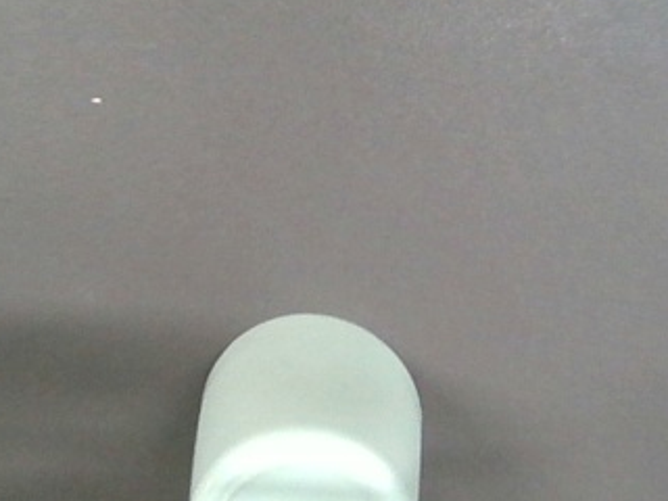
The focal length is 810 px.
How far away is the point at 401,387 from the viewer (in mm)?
251

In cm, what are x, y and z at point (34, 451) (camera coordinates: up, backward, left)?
(-7.1, -27.7, 10.5)

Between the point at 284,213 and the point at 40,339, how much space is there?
94 mm

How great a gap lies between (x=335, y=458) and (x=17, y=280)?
146mm

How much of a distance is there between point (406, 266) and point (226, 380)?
7.1cm

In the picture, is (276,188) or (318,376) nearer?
(318,376)

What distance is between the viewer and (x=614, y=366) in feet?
0.909

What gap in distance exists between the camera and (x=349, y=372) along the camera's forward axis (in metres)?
0.231

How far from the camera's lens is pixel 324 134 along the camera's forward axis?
26.4 cm

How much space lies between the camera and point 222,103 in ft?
0.861

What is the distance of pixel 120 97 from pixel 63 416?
0.111m

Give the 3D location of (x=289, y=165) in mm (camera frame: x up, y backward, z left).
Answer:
(28, -266, 15)

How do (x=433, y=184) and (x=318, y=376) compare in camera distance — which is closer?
(x=318, y=376)

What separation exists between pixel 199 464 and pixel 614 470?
0.156 meters

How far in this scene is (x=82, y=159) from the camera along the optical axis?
264 mm

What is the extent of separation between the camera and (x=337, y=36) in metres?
0.260

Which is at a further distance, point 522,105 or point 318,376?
point 522,105

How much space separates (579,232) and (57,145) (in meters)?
0.174

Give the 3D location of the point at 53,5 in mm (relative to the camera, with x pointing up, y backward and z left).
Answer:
(78, -257, 90)

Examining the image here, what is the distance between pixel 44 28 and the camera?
0.847 feet

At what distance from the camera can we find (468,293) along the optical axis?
0.894ft
